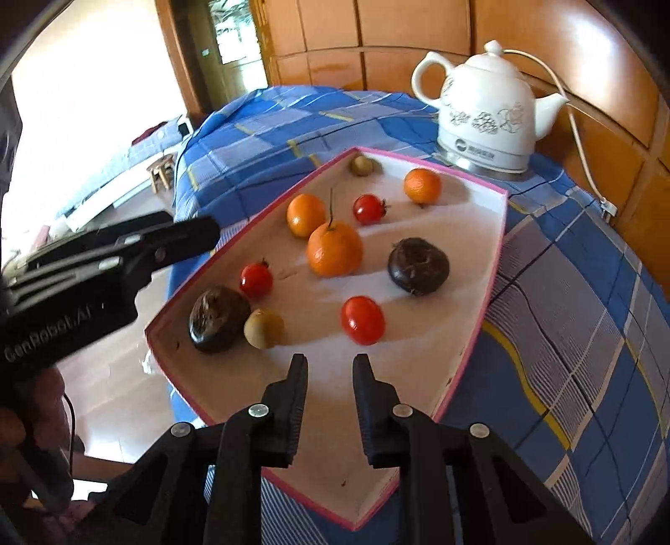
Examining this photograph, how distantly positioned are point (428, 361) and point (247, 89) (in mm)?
4497

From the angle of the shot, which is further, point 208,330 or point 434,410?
point 208,330

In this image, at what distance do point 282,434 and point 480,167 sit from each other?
0.365m

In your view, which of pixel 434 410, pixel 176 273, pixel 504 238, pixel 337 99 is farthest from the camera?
pixel 337 99

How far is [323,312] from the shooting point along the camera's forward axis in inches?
7.10

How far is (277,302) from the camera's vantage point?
0.190 m

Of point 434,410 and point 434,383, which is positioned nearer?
point 434,410

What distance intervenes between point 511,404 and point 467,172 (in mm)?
293

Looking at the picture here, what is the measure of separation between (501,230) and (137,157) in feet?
7.513

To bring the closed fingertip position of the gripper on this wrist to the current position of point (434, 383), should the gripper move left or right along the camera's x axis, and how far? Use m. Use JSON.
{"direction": "right", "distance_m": 0.062}

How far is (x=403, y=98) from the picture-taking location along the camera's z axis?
1.662 ft

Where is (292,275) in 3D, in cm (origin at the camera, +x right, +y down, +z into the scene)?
(-3.0, -1.4, 20.4)

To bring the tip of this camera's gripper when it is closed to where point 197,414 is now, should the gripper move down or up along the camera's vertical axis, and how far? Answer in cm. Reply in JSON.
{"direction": "down", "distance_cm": 3.0}

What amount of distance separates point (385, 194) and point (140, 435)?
3.291 feet

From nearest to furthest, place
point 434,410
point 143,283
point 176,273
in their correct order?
point 143,283, point 434,410, point 176,273

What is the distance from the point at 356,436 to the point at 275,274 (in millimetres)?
137

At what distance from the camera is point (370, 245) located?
214 mm

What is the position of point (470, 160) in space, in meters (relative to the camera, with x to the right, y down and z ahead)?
(0.188, -0.177, 0.274)

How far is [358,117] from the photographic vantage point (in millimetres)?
443

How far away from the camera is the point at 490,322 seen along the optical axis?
15.7 centimetres

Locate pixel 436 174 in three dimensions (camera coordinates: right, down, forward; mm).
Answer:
(104, -115, 217)

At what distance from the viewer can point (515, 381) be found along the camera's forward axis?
13.1 cm

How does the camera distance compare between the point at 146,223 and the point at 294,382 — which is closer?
the point at 294,382

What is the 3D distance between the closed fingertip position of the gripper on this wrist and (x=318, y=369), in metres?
0.031

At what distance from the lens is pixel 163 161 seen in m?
1.437

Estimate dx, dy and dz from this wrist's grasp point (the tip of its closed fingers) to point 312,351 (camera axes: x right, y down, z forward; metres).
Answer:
(-0.013, 0.002, 0.035)

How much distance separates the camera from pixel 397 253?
172 millimetres
